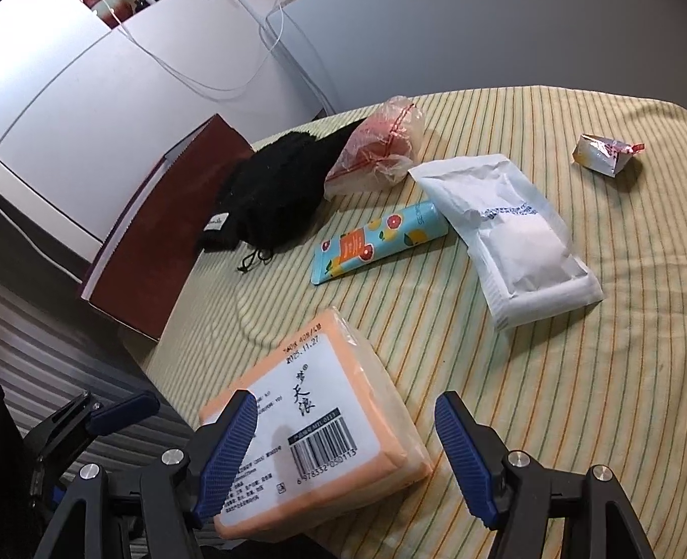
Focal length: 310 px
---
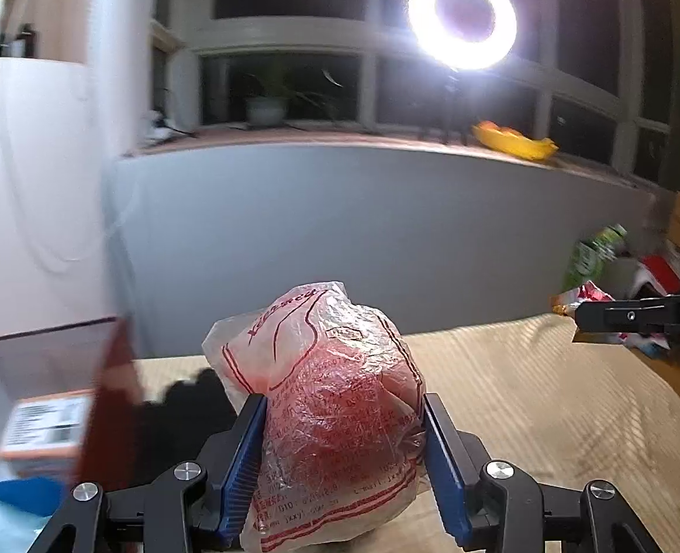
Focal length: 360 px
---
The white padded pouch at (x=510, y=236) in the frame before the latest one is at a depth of 13 cm.
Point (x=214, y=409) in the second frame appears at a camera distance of 28 cm.
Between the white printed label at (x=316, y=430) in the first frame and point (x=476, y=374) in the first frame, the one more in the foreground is the white printed label at (x=316, y=430) in the first frame.
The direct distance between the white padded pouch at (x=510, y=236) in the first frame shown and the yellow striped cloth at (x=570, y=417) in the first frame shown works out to 9 cm.
